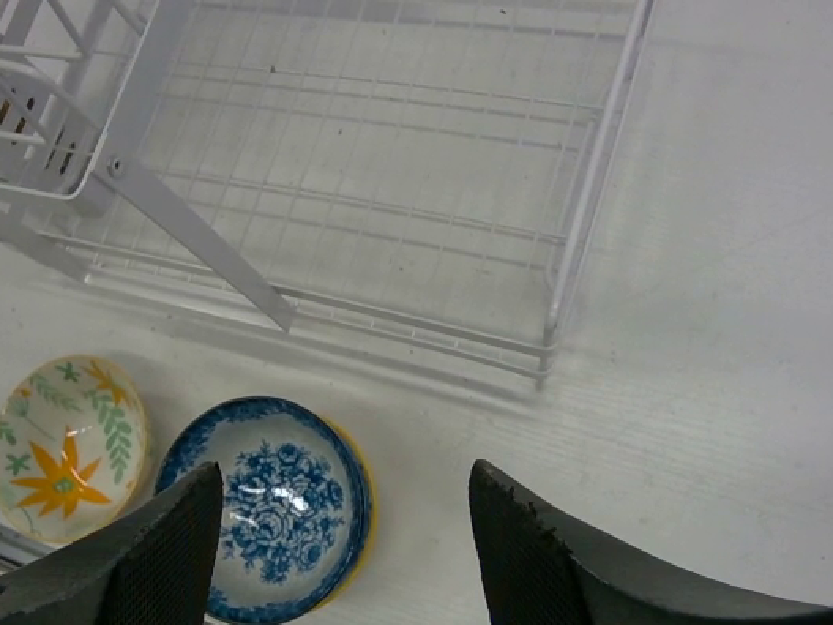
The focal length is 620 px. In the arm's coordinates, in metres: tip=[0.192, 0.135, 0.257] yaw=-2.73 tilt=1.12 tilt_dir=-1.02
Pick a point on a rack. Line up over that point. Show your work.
Rack: pixel (376, 169)
Spot straight below the gripper: (456, 501)
Offset right in the picture: about -0.048 m
Offset up in the picture: about 0.234 m
Picture right, in the arm's axes = (cos(yaw), sin(yaw)) = (cos(-2.73), sin(-2.73)) = (-0.916, -0.400)
Picture up, in the arm's axes = (-sin(yaw), cos(yaw)) = (0.400, -0.916)
Move = offset right * picture right + offset up * picture up = -0.048 * (-0.916, -0.400) + 0.234 * (0.400, -0.916) = (0.138, -0.195) m
Target = tip + move = (0.192, 0.135) + (0.138, -0.195) = (0.330, -0.060) m
Distance to move = sqrt(0.138^2 + (-0.195)^2) = 0.239 m
Lined up before moving (within 0.02 m)? 0.239 >= 0.02, so no
